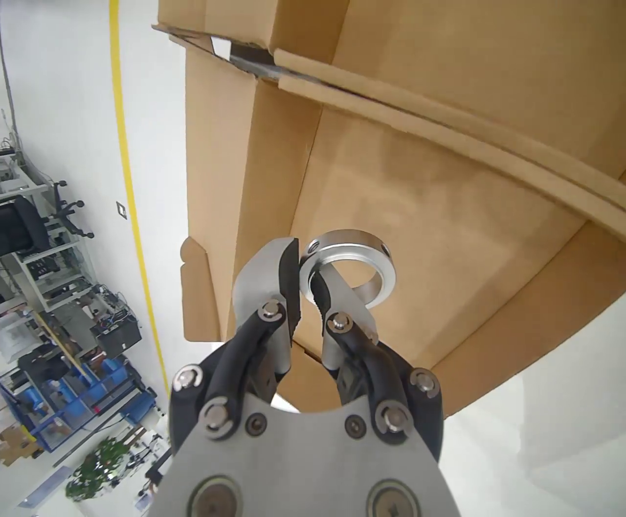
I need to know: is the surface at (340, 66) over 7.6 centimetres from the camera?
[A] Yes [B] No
[A]
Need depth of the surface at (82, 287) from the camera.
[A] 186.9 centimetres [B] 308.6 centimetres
[B]
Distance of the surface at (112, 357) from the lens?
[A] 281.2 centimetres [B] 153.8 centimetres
[A]
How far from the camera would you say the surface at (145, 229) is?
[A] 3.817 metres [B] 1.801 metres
[B]
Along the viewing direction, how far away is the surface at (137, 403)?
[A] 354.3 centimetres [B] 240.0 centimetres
[A]
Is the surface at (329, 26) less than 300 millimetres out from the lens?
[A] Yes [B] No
[A]
